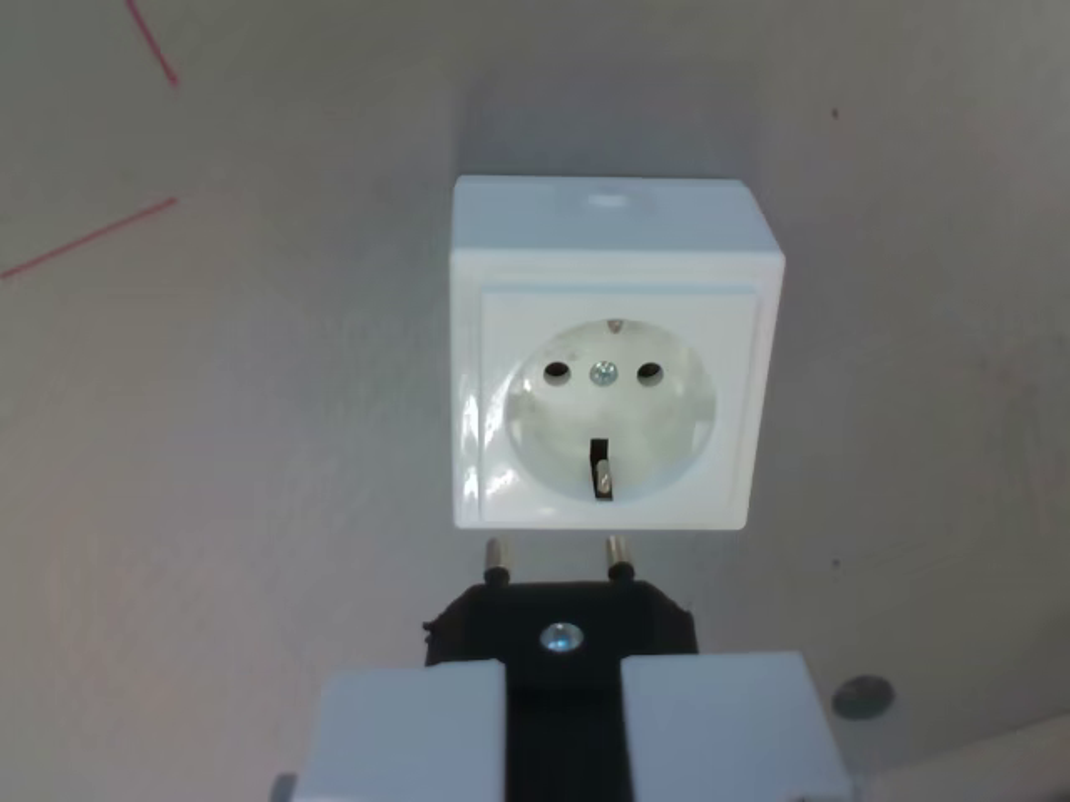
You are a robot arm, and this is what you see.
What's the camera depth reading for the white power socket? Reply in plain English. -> Around 20.2 cm.
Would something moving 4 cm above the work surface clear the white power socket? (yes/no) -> no
